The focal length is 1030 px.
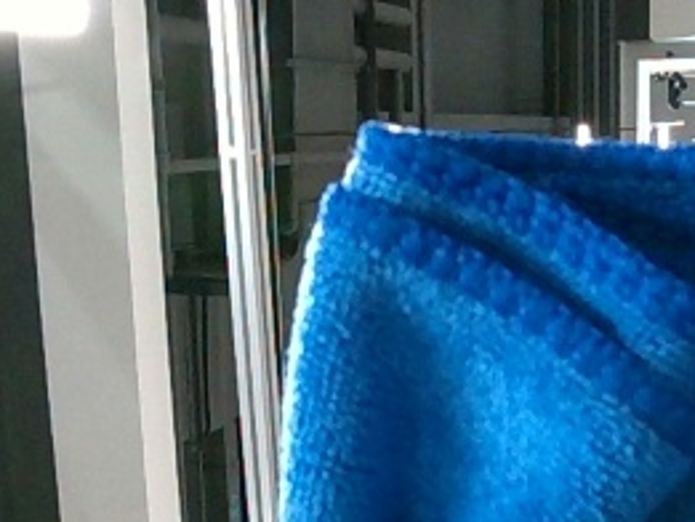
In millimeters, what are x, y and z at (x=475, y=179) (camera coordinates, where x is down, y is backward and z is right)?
(-9, -119, 15)

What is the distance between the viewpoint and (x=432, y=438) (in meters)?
0.12

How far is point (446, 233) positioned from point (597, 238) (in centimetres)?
1.7

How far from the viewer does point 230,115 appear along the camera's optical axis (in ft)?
4.41

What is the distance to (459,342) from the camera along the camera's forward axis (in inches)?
4.63

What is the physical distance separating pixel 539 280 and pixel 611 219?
0.01 m

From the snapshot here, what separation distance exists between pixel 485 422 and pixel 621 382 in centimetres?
1.7

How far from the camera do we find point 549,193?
0.12 m

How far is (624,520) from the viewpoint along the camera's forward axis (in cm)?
11.1

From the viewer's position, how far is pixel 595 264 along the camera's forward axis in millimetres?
114

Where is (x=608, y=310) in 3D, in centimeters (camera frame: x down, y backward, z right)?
(0.6, -11.3, 2.9)

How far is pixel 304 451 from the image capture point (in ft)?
0.40

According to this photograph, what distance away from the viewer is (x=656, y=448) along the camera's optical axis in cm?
10.9

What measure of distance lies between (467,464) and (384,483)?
1.0 centimetres

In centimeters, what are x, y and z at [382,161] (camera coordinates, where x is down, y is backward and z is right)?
(-1.2, -12.4, 0.4)

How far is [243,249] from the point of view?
54.50 inches
